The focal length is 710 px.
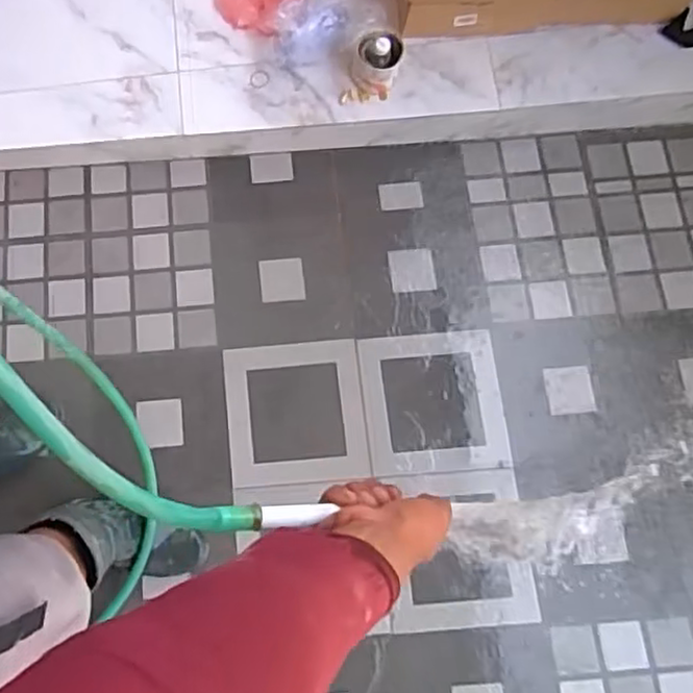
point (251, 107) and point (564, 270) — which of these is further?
point (564, 270)

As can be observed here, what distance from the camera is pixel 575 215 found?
145.9 centimetres

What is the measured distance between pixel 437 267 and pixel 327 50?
0.473 m

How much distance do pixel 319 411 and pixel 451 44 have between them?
0.746 metres

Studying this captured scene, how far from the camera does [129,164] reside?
1354 mm

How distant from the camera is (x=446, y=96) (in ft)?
4.417

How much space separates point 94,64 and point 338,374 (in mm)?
771

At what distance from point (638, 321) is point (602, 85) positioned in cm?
45.7

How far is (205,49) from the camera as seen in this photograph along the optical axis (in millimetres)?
1310

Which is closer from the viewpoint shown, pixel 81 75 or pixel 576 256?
pixel 81 75

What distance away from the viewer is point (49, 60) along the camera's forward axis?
1274 millimetres

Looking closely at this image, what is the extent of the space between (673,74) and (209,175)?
92.1 centimetres

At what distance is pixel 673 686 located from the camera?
4.366ft

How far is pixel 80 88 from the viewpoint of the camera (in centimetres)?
127.8

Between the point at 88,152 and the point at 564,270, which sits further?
the point at 564,270

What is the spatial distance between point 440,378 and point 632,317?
38.3 centimetres

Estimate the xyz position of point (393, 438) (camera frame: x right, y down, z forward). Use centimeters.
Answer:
(7.4, 15.6, 134.8)

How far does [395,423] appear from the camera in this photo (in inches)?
53.34

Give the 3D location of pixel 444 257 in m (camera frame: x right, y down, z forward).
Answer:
(0.181, -0.184, 1.416)

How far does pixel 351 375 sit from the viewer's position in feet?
4.439

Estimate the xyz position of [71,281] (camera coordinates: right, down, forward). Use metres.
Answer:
(-0.545, -0.131, 1.320)
